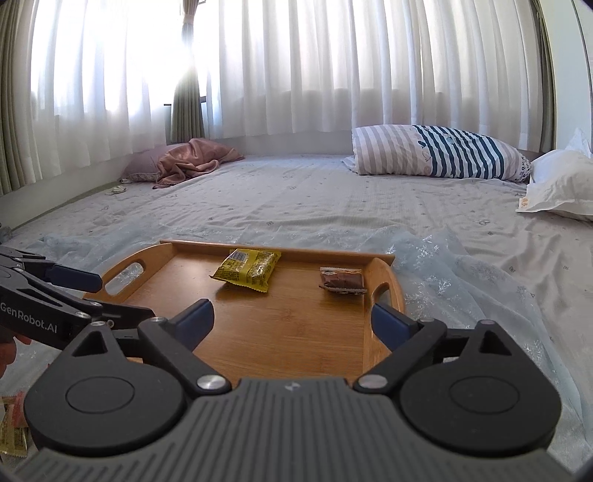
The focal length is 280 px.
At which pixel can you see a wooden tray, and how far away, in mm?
(296,333), 262 mm

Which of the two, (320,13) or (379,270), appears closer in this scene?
(379,270)

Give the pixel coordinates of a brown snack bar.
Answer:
[342, 281]

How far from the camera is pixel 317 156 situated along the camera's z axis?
5.017 ft

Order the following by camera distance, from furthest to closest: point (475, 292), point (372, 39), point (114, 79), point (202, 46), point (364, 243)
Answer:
point (202, 46), point (372, 39), point (114, 79), point (364, 243), point (475, 292)

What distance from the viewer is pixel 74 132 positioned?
0.875 metres

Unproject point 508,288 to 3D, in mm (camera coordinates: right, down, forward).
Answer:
(268, 65, 263)

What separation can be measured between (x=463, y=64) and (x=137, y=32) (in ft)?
6.186

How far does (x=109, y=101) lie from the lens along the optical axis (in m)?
1.034

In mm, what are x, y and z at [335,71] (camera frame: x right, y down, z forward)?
(245, -959, 1393)

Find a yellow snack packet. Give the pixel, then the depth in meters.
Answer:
[248, 271], 0.341 meters

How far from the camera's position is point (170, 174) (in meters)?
1.105

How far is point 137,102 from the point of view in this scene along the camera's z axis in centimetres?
122.0

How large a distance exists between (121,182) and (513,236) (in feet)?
5.251

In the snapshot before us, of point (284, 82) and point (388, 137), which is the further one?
point (284, 82)

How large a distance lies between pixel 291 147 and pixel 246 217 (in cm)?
117.0

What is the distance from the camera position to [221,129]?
169.3 cm

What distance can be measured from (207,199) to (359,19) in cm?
137.8

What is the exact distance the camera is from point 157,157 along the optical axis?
46.33 inches

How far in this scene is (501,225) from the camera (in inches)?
20.65
